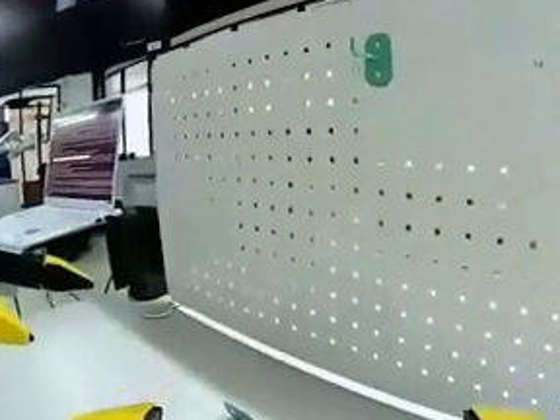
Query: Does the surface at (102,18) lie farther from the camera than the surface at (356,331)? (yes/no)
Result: Yes
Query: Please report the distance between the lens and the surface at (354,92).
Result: 0.336m
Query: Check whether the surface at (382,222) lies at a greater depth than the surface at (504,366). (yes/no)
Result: Yes
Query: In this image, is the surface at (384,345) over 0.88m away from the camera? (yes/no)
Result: No
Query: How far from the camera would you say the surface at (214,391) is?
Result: 0.396m
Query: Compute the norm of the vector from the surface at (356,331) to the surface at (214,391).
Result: 0.161m
